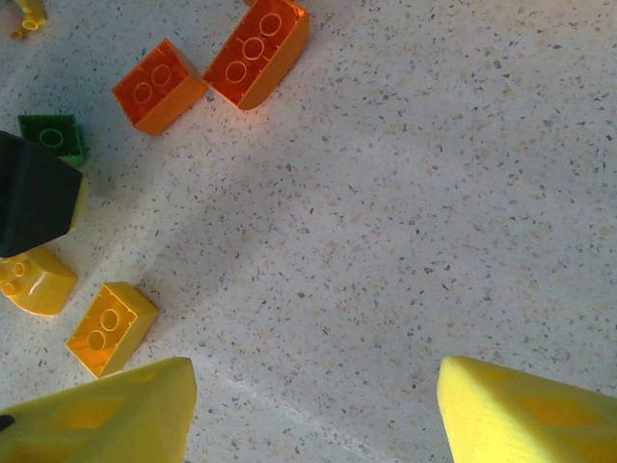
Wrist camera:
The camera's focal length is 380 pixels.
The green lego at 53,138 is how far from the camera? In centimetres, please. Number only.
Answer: 24.9
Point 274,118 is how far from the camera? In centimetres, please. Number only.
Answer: 22.7
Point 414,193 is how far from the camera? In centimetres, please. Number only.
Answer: 20.3
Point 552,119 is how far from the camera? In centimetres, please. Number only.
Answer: 18.7
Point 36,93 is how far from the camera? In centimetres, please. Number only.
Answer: 27.8
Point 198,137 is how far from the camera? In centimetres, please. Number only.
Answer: 24.0
